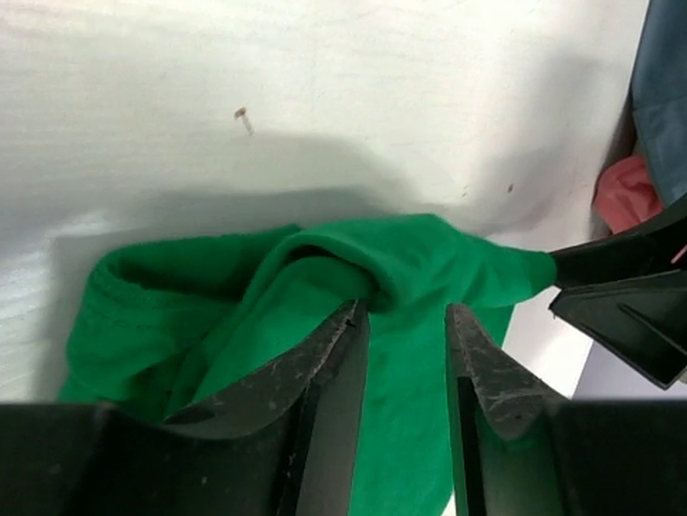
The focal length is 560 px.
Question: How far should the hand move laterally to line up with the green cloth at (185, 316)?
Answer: 6.3 centimetres to the left.

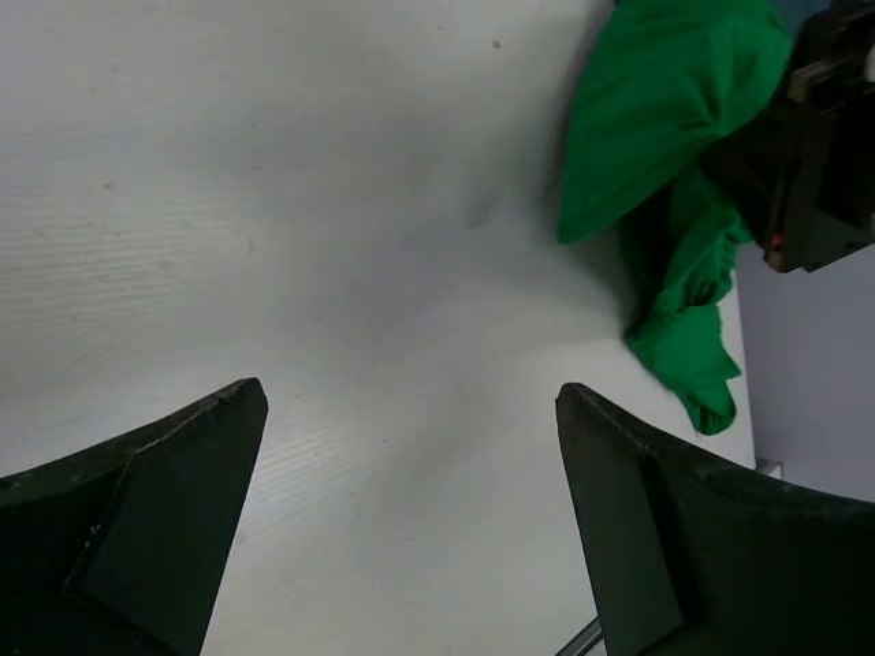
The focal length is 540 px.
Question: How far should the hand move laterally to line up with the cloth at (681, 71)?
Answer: 15.9 centimetres to the right.

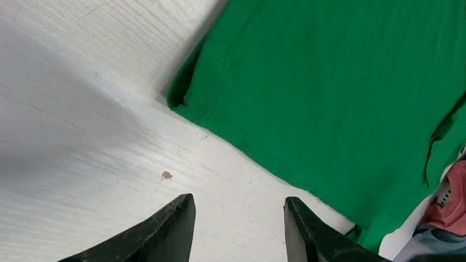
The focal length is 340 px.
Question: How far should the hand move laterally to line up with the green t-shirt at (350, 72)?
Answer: 7.4 centimetres to the right.

